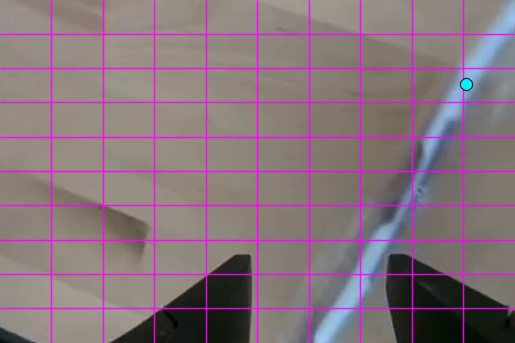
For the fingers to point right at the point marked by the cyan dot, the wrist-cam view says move up.
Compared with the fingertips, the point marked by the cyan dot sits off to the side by 5 cm to the right.
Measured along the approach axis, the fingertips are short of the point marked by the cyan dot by 5 cm.
